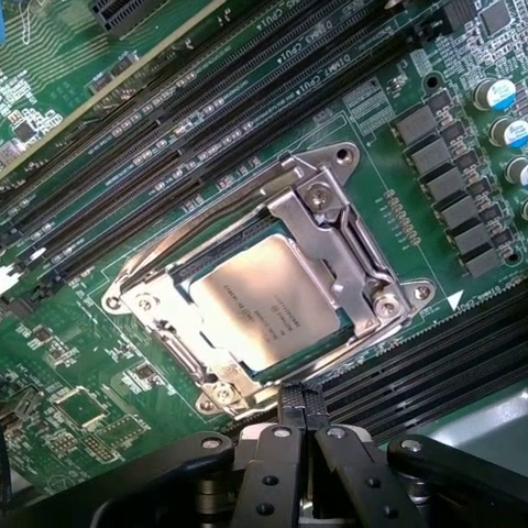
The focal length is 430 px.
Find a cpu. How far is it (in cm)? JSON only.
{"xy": [266, 303], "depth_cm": 14.4}
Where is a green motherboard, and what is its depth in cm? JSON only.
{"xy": [55, 363], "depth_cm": 16.6}
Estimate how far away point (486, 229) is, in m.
0.14
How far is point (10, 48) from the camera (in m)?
0.12
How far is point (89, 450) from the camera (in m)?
0.18
